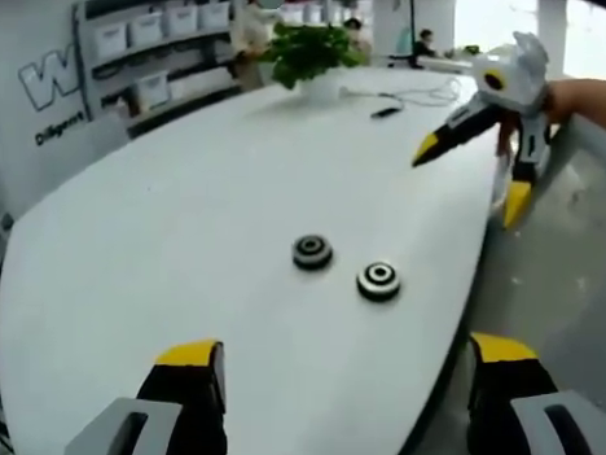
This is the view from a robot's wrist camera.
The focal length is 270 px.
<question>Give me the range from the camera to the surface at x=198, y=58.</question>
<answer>Approximately 2312 mm.</answer>
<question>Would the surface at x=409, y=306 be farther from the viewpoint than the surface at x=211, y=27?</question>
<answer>Nope.</answer>
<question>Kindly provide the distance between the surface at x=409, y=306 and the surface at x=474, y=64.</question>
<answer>Approximately 254 mm.</answer>
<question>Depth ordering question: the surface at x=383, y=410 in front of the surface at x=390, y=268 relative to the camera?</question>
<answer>Yep.</answer>
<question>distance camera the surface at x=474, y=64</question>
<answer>Approximately 200 mm.</answer>
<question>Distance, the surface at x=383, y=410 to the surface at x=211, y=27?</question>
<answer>Approximately 2641 mm.</answer>
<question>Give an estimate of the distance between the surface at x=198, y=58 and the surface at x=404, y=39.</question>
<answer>Approximately 2007 mm.</answer>
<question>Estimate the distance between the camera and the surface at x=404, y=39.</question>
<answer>Approximately 1669 mm.</answer>
